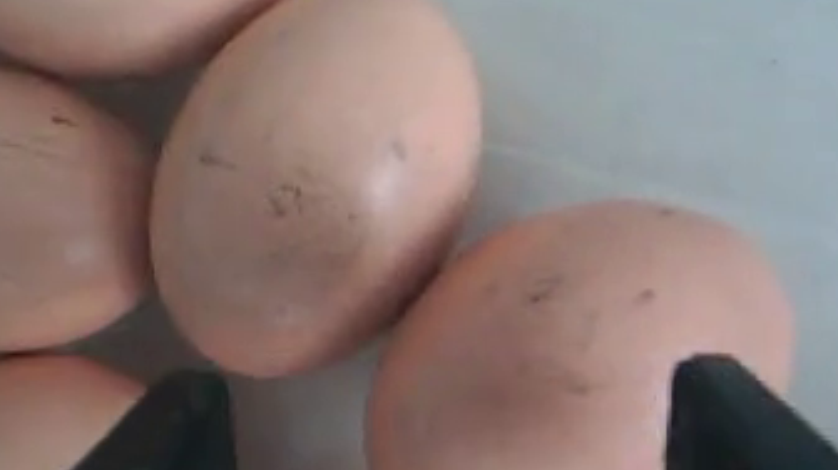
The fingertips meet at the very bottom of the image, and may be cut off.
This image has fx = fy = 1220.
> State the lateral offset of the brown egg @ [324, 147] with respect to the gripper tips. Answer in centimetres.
left by 1.5
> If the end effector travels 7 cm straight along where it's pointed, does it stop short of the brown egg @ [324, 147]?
No
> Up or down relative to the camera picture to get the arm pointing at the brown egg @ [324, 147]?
up
